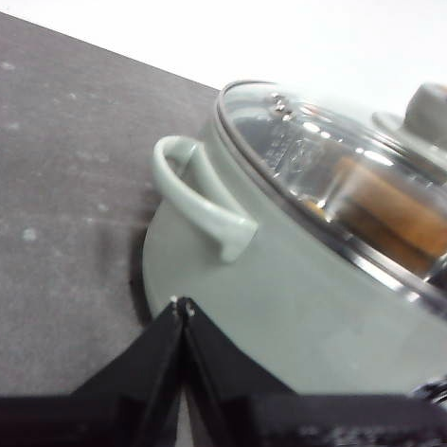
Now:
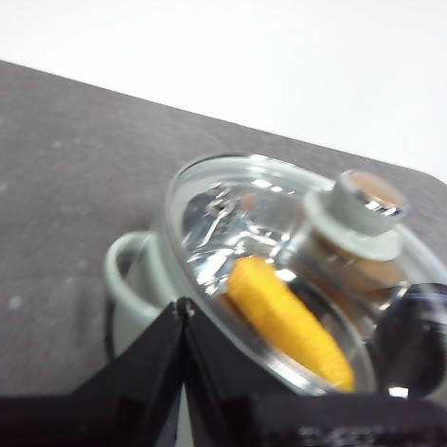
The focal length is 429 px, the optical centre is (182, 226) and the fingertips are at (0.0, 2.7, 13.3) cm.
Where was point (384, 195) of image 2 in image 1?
out of view
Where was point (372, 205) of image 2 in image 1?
out of view
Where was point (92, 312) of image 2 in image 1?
[115, 254]
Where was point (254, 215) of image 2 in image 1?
[300, 160]
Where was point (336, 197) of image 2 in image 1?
[420, 106]
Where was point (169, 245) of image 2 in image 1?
[226, 146]
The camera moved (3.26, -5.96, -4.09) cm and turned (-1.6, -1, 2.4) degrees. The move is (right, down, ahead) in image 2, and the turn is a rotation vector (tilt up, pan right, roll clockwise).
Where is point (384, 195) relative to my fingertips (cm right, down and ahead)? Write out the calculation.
Same point in image 1: out of view, so can't triangulate
Depth by eye: about 26.7 cm
Right of the camera: about 12.4 cm
Down from the camera: about -1.9 cm
From the fingertips = (right, down, depth) - fingertips = (12.4, -1.9, 26.7) - (0.0, 2.7, 13.3) = (12.4, -4.6, 13.4) cm
If I closed now, would that point be between the fingertips? no
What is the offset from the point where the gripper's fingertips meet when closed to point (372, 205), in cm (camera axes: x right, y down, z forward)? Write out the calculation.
Same point in image 1: out of view, so can't triangulate
Depth by eye: about 25.9 cm
Right of the camera = (x - centre x) * depth / focal length = (372 - 182) * 25.9 / 429 = 11.5 cm
Down from the camera = (y - centre y) * depth / focal length = (205 - 226) * 25.9 / 429 = -1.3 cm
From the fingertips = (right, down, depth) - fingertips = (11.5, -1.3, 25.9) - (0.0, 2.7, 13.3) = (11.5, -4.0, 12.6) cm
If I closed now, would that point be between the fingertips? no
